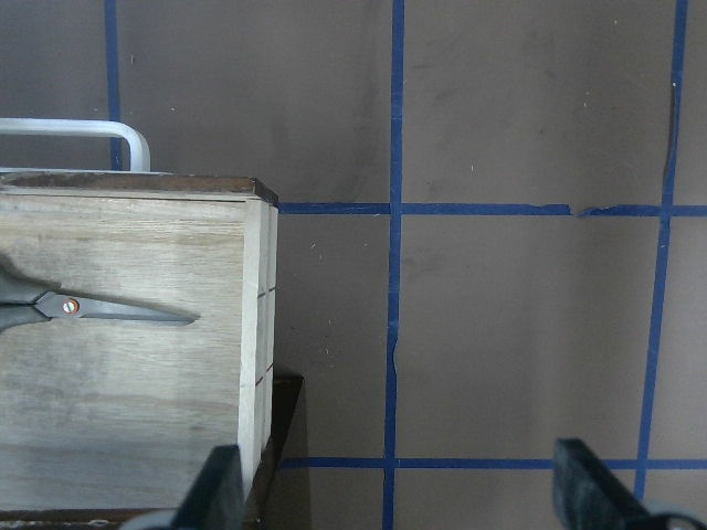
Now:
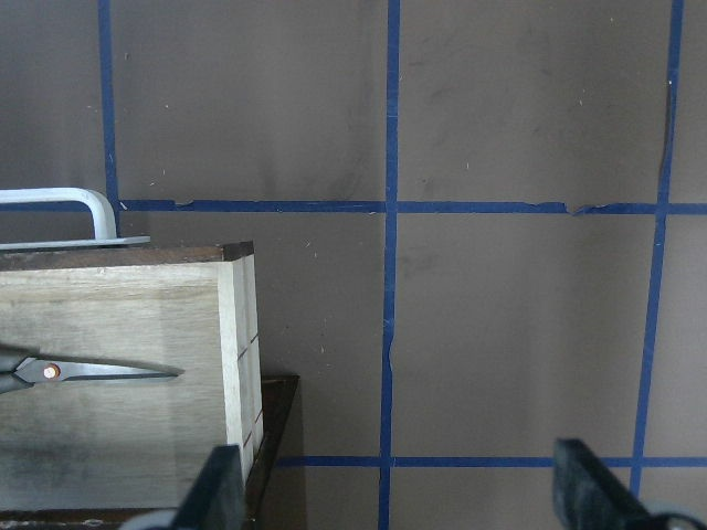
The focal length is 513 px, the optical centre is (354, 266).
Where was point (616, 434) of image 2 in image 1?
[621, 436]
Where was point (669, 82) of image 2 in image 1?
[674, 84]
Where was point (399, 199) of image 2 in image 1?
[403, 201]
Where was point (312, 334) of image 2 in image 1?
[316, 335]
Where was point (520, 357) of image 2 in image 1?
[524, 358]
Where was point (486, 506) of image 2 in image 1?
[490, 508]
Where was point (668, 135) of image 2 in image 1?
[673, 137]
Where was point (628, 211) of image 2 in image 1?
[632, 213]
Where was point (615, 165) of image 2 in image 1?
[619, 167]
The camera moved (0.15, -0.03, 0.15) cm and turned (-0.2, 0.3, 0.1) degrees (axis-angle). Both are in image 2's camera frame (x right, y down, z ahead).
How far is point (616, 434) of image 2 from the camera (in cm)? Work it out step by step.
Match in image 1: (621, 436)
Lens distortion: small
Without the rotation = (621, 436) rotated by (0.2, -0.3, -0.1) degrees = (618, 433)
Shift in x = 618 - 616 = 2 px, too small to triangulate
Depth: about 48.0 cm
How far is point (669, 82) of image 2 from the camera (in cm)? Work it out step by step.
Match in image 1: (674, 84)
Lens distortion: small
Without the rotation = (674, 84) rotated by (0.2, -0.3, -0.1) degrees = (670, 82)
Shift in x = 670 - 669 = 1 px, too small to triangulate
Depth: about 43.3 cm
